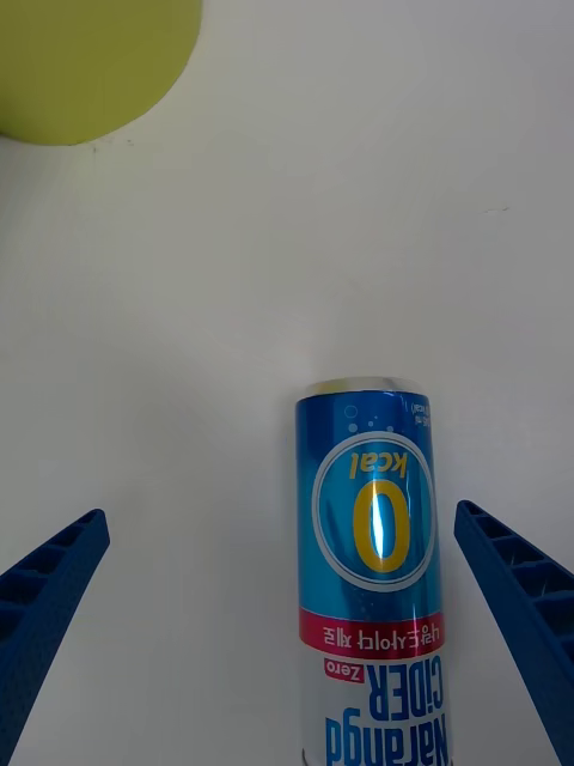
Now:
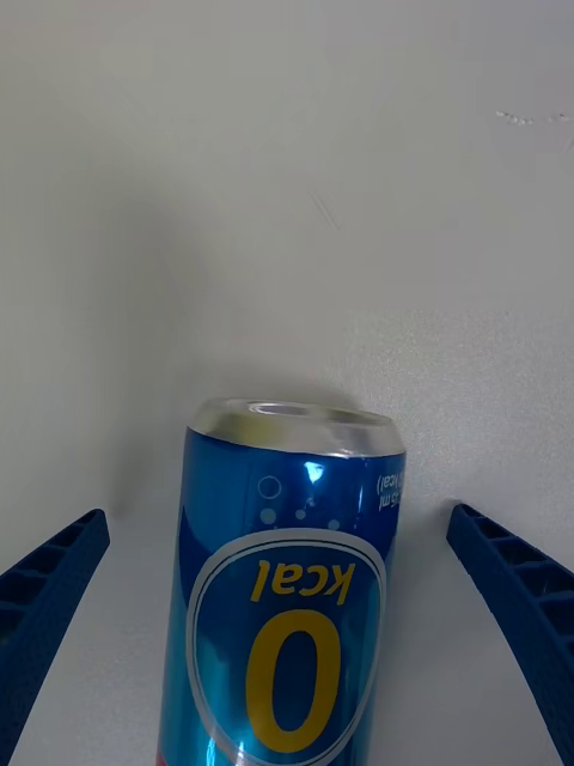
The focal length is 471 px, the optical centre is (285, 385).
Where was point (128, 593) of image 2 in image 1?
[258, 547]
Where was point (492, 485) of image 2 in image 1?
[495, 433]
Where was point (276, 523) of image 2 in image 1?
[358, 431]
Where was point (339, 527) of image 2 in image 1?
[393, 430]
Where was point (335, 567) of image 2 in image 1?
[395, 454]
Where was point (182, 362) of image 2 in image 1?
[280, 386]
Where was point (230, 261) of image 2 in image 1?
[303, 321]
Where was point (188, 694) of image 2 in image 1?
[318, 553]
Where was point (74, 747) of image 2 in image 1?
[228, 673]
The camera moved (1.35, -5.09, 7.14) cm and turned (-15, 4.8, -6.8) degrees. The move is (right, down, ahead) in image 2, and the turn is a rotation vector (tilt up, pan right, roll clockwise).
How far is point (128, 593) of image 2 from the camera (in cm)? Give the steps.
Match in image 1: (258, 547)
Lens distortion: small
Without the rotation = (258, 547) rotated by (15, -4.8, 6.8) degrees = (209, 412)
Disparity in y = 412 − 593 = -181 px
Pixels from centre = 412 − 385 = 27 px
Depth = (focal length × move down − pixels from centre × move ahead) / disparity = (471 × (-5.09) − 27 × 7.14) / (-181) = (-2397.39 − 192.78) / (-181) = -2590.17 / (-181) = 14.3 cm
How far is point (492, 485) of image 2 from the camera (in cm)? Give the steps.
Match in image 1: (495, 433)
Lens distortion: small
Without the rotation = (495, 433) rotated by (15, -4.8, 6.8) degrees = (450, 331)
Disparity in y = 331 − 485 = -154 px
Pixels from centre = 331 − 385 = -54 px
Depth = (focal length × move down − pixels from centre × move ahead) / disparity = (471 × (-5.09) − (-54) × 7.14) / (-154) = (-2397.39 − (-385.56)) / (-154) = -2011.83 / (-154) = 13.1 cm
